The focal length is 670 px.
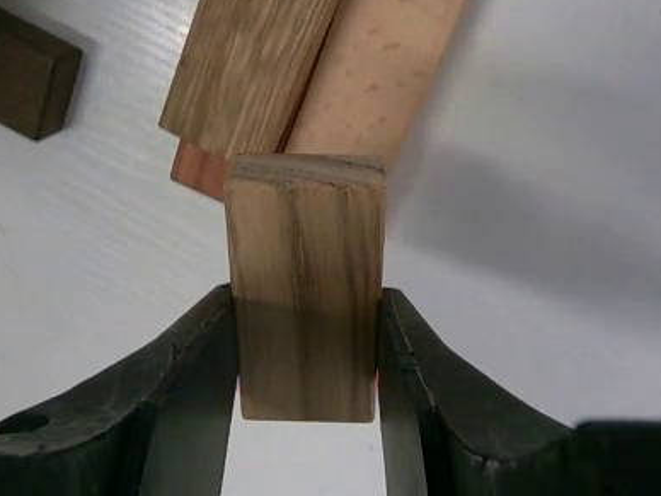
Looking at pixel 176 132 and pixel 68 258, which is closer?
pixel 176 132

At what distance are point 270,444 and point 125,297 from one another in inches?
3.03

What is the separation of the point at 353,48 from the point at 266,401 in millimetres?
90

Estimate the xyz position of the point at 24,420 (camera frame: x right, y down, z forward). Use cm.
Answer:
(-3.6, 2.0, 7.9)

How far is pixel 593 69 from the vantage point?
17.5 centimetres

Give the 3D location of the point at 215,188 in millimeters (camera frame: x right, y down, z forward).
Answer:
(-34, -18, 196)

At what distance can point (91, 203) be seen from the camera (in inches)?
8.93

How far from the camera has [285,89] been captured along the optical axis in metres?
0.17

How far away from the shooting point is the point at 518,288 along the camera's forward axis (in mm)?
207

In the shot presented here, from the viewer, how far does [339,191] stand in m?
0.12

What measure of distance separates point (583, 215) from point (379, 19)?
82mm

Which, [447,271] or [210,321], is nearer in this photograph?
[210,321]

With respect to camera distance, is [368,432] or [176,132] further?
[368,432]

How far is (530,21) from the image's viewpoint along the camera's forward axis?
17.3cm

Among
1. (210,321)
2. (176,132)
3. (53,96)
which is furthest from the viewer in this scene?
(53,96)

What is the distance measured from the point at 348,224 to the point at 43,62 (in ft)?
0.40

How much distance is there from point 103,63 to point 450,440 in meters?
0.18

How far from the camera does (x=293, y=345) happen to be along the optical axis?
0.14 m

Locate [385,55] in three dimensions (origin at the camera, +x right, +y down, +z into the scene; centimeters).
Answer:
(1.4, -4.9, 16.9)

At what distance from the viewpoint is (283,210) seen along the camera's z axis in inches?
4.89

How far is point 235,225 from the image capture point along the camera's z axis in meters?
0.13

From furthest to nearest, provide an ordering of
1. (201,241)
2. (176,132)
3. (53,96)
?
(201,241) > (53,96) > (176,132)
